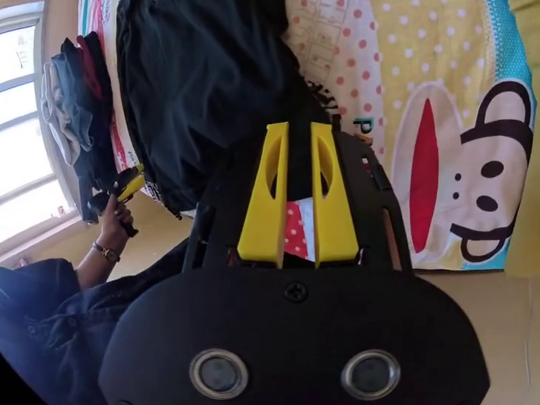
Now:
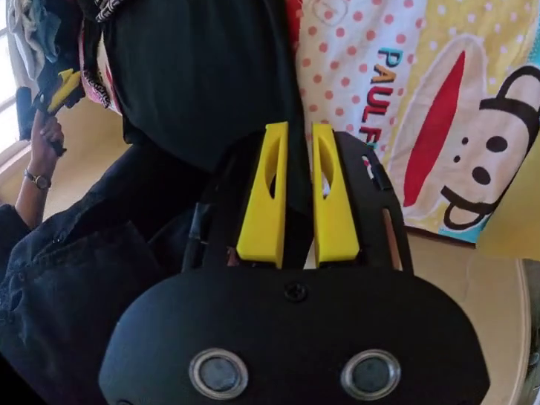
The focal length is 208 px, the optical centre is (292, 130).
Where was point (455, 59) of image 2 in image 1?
[422, 109]
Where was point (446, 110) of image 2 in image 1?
[428, 155]
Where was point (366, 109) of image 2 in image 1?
hidden
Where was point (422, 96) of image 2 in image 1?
[402, 150]
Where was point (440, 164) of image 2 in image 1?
[441, 205]
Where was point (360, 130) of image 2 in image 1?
hidden
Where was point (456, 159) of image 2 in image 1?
[455, 196]
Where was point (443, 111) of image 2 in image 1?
[426, 158]
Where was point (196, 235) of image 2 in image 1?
on the gripper
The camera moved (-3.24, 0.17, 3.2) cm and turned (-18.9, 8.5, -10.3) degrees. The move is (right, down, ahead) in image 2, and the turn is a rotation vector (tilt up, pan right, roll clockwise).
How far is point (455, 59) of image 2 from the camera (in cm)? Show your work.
Same point in image 1: (422, 109)
Lens distortion: too large to triangulate
Depth ≈ 12.2 cm
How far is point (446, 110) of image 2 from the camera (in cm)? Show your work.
Same point in image 1: (428, 155)
Lens distortion: too large to triangulate
Depth ≈ 14.1 cm
